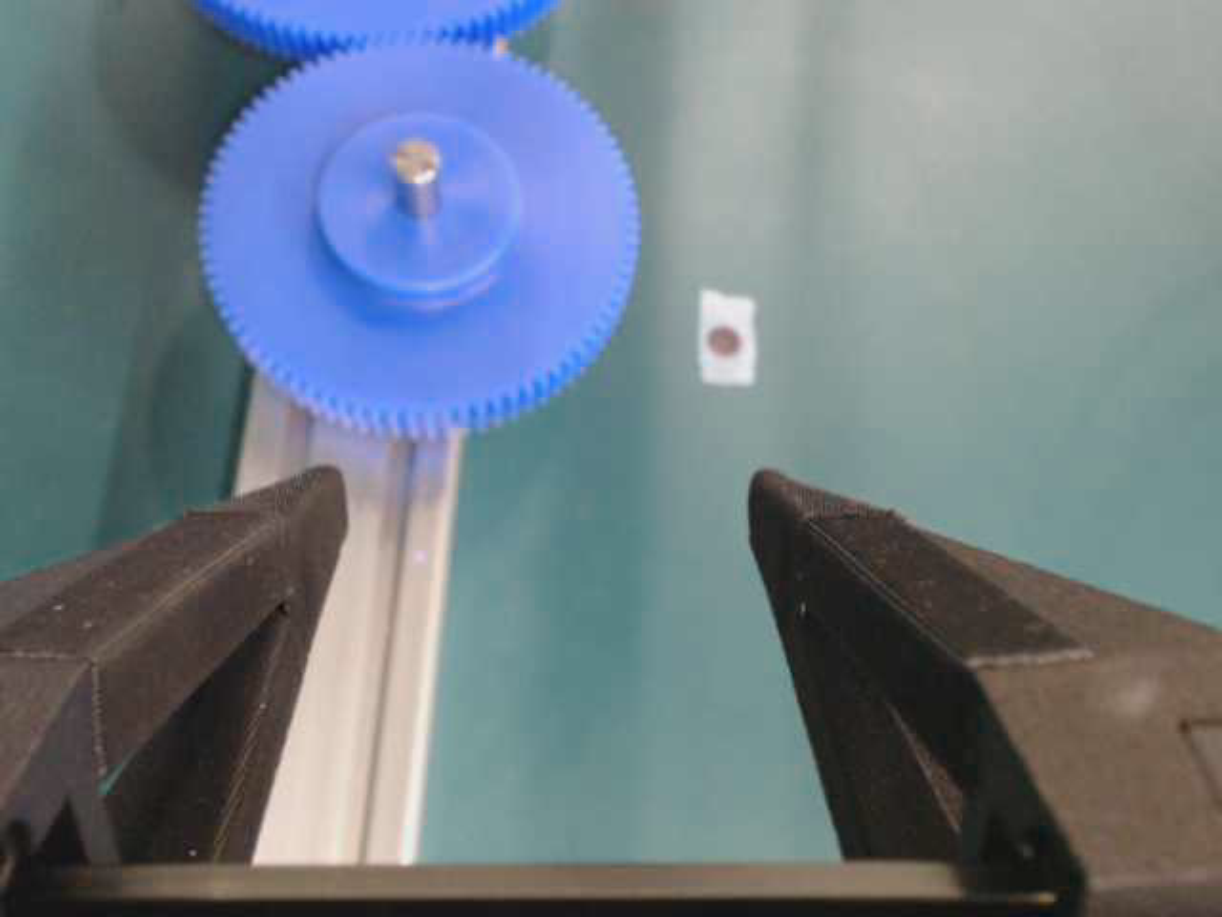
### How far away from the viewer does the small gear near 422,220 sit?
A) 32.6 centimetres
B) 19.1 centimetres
A

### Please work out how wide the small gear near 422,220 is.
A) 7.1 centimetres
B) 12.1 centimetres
B

